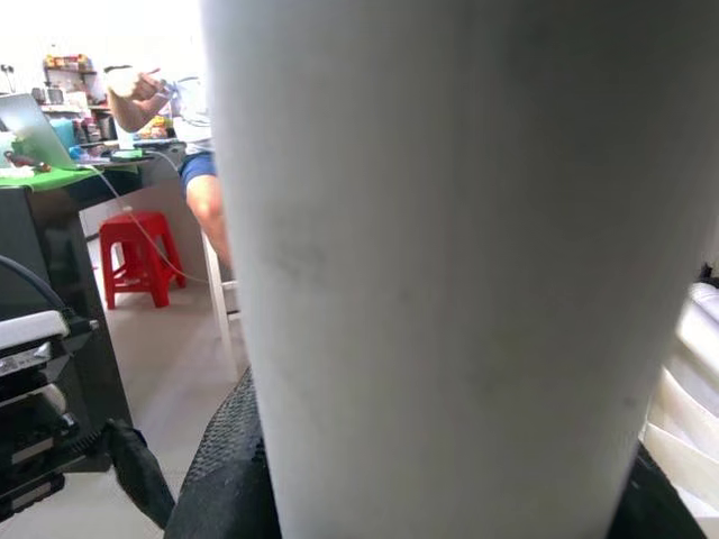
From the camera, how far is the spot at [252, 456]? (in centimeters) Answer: about 6.4 cm
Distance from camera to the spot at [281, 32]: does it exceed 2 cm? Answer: yep
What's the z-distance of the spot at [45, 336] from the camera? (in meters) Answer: about 0.216 m
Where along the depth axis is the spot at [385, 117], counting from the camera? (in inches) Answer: about 1.6 in
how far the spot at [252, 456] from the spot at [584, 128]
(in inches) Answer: about 2.3 in
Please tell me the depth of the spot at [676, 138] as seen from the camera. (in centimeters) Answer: about 4.2 cm
